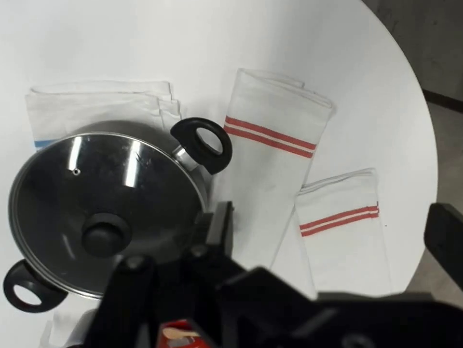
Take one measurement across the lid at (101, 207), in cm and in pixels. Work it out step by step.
Actual size ≈ 24.4 cm
Edges: (19, 249), (181, 167)
Size in the image = √((181 - 19)² + (249 - 167)²) = 182 px
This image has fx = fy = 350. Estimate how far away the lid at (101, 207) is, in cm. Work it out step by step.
Distance = focal length × actual size / size in the image = 350 × 24.4 / 182 = 46.9 cm
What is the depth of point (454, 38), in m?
1.297
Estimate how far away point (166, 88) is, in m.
0.508
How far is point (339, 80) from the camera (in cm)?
53.4
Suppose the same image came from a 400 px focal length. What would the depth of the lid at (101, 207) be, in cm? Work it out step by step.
Distance = focal length × actual size / size in the image = 400 × 24.4 / 182 = 53.6 cm
